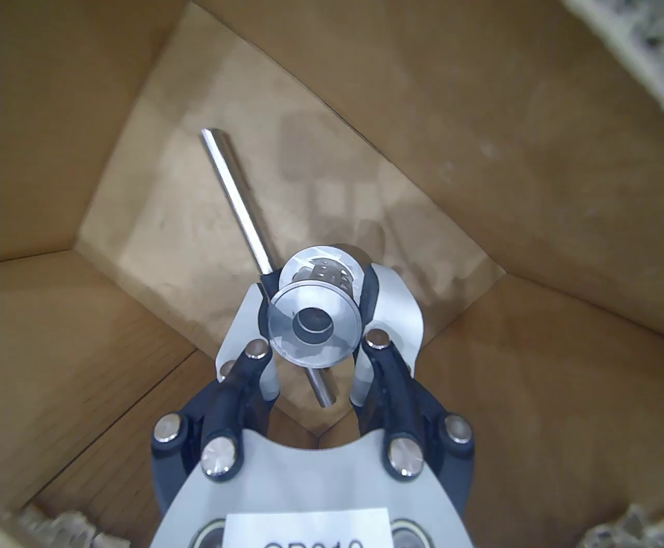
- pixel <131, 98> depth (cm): 18.0
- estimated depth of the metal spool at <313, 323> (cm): 10.6
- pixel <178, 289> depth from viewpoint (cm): 22.2
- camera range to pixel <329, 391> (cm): 22.0
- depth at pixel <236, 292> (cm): 21.9
